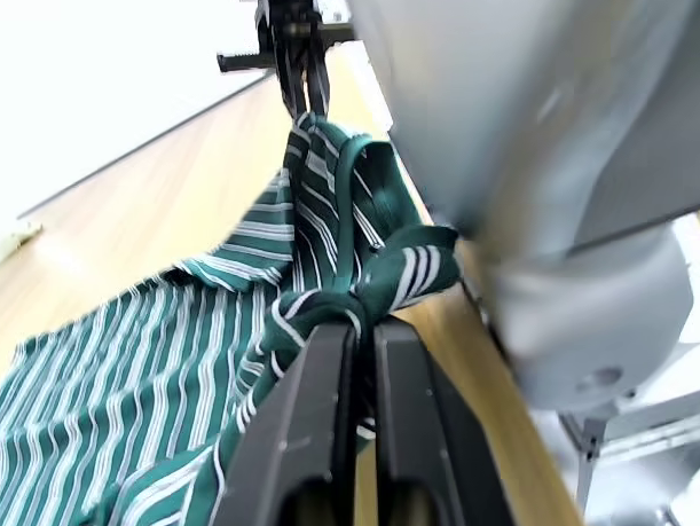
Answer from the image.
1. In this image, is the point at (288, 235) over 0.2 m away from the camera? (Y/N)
Y
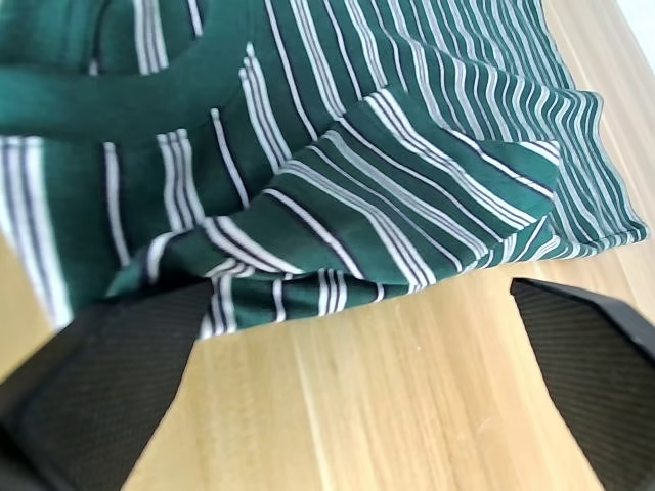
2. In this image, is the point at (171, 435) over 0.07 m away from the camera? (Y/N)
Y
